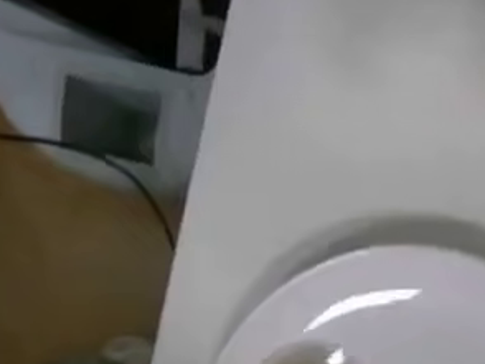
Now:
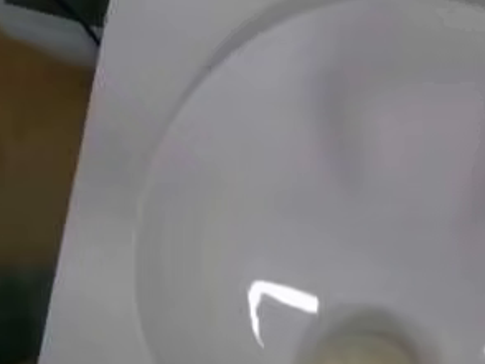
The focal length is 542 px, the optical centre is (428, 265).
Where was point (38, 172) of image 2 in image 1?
[79, 274]
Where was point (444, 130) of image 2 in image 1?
[437, 333]
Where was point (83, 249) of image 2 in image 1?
out of view
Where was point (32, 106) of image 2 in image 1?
[75, 216]
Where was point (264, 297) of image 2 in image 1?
out of view
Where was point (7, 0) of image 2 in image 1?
[63, 143]
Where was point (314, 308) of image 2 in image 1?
out of view
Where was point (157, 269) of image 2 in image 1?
out of view
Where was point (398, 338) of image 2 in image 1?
out of view
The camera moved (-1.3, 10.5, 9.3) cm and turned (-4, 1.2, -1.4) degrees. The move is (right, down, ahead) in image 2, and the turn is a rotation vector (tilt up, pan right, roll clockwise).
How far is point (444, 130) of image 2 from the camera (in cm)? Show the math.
Same point in image 1: (437, 333)
Lens distortion: small
Without the rotation = (437, 333) rotated by (4, -1.2, 1.4) degrees = (424, 295)
Disparity in y = 295 - 130 = 165 px
Pixels from centre = 295 - 265 = 30 px
Depth = (focal length * move down - pixels from centre * move ahead) / disparity = (542 * 10.5 - 30 * 9.3) / 165 = (5691 - 279) / 165 = 5412 / 165 = 32.8 cm
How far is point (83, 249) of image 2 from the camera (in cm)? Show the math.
Same point in image 1: out of view, so can't triangulate
Estimated depth ≈ 33.7 cm
